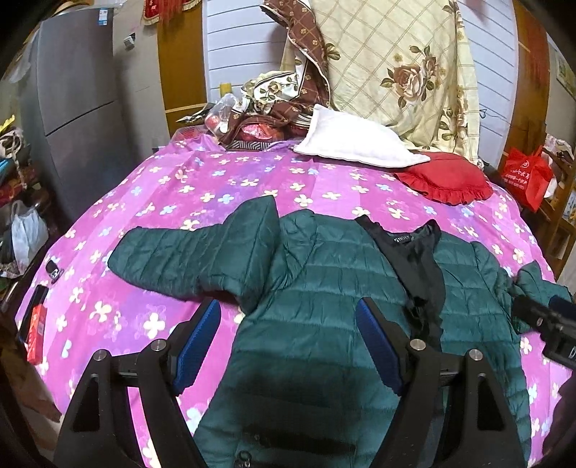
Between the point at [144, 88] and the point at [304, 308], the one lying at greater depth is the point at [144, 88].
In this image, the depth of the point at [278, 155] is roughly 68.7 cm.
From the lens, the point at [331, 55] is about 65.4 cm away.
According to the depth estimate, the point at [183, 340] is 7.5 cm from the camera.
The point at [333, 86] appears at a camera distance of 76.2 cm.
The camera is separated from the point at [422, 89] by 64.5 cm.
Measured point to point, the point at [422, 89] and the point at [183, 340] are 108.4 cm apart.
